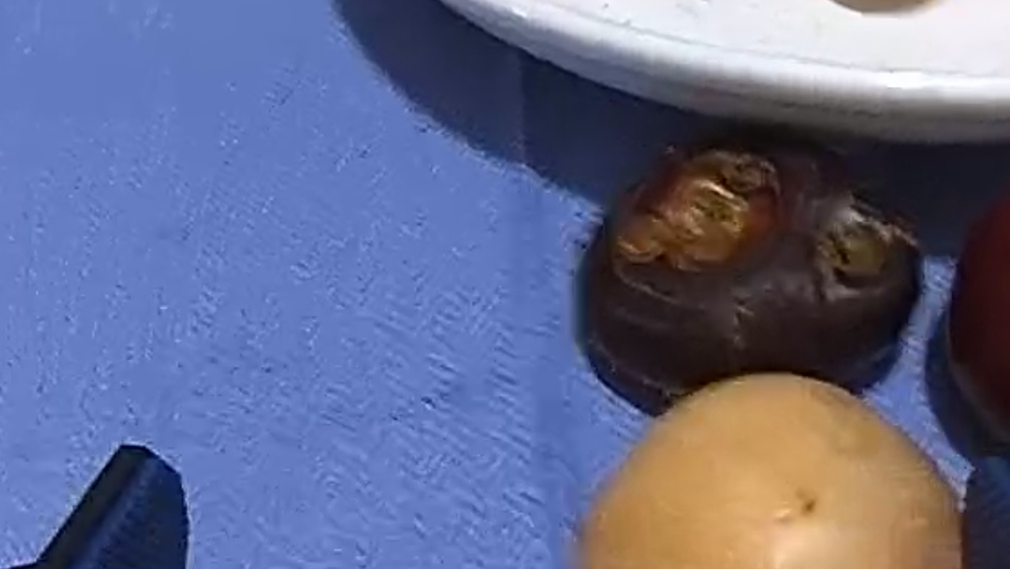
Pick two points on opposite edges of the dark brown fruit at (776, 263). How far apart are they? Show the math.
Physical size ≈ 4.6 cm
Edge pixels: (584, 280), (919, 252)
Size in pixels = √((919 - 584)² + (280 - 252)²) = 336 px
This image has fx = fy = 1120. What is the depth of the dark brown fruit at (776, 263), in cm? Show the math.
Distance from the camera = focal length · physical size / size in pixels = 1120 · 4.6 / 336 = 15.3 cm
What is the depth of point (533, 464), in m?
0.152
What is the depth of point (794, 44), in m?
0.196
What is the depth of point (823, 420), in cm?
11.6
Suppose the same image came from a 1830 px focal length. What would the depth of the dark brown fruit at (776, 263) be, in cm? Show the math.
Distance from the camera = focal length · physical size / size in pixels = 1830 · 4.6 / 336 = 25.1 cm
